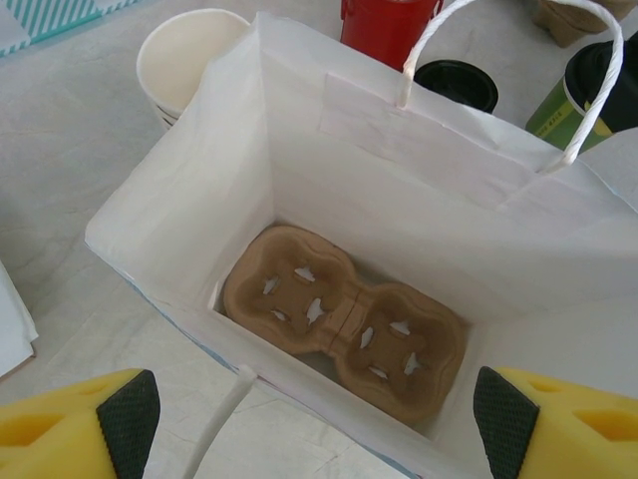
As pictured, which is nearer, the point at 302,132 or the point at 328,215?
the point at 302,132

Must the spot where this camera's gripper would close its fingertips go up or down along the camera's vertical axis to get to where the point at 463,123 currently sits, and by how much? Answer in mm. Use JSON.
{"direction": "up", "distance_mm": 83}

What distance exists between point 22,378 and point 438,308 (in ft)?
1.251

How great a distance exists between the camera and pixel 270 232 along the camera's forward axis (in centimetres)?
36.0

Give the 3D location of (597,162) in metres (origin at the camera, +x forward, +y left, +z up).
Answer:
(0.463, -0.340, 0.094)

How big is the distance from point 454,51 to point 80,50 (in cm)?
46.2

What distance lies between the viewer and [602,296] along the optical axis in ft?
0.709

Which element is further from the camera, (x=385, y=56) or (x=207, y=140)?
(x=385, y=56)

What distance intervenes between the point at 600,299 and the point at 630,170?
1.134 ft

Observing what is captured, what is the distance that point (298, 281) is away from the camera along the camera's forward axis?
0.390 metres

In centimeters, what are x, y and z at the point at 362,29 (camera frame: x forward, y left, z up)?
(41.1, -5.2, 22.3)

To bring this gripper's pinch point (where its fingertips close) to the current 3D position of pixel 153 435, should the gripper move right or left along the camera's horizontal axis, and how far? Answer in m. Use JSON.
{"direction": "left", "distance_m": 0.039}

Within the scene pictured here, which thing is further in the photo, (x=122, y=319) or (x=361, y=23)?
(x=361, y=23)

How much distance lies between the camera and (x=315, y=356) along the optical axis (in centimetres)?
36.4

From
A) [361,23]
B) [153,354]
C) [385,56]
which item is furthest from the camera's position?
[385,56]

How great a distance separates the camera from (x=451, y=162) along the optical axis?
181mm

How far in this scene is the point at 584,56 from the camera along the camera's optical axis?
36.5 cm

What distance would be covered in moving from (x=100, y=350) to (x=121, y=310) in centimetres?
4.0

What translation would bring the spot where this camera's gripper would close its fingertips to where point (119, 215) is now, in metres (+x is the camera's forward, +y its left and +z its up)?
(0.042, 0.068, 0.044)

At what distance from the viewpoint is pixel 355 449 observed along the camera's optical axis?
350 mm

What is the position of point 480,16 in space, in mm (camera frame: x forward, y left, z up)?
(522, -226, 302)

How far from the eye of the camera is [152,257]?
173 millimetres

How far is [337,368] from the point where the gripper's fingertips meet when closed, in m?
0.254

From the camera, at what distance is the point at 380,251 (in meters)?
0.324

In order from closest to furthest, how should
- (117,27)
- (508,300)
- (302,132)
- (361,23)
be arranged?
1. (302,132)
2. (508,300)
3. (361,23)
4. (117,27)

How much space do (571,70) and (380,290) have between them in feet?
0.903

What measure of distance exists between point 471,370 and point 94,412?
31.5cm
